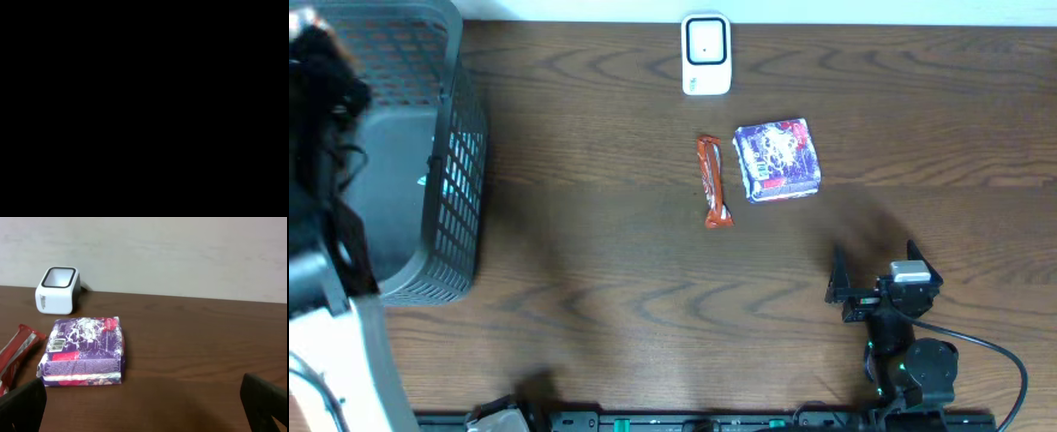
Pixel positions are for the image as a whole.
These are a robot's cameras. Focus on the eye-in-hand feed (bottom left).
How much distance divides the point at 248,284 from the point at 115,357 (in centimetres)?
49.7

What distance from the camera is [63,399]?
273 mm

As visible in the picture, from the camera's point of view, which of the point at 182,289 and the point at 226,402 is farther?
the point at 182,289

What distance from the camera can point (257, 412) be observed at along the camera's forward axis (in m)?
0.086

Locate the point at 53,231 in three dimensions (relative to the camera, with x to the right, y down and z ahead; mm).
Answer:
(-249, -257, 525)

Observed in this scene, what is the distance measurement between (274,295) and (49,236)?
68.7 centimetres

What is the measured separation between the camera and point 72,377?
0.274 meters

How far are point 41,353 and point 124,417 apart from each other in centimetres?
19.9

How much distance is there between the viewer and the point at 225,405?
280 millimetres

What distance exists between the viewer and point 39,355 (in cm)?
34.7

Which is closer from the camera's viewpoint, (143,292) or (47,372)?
(47,372)

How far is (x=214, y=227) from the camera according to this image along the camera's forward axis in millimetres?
509

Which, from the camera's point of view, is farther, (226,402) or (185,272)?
(185,272)

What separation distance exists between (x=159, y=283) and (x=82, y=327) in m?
0.334

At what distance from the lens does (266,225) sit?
50.2 cm

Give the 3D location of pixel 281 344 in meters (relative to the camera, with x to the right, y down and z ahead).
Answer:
(0.294, 0.044, 0.417)

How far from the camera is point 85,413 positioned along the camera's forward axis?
25.6 centimetres
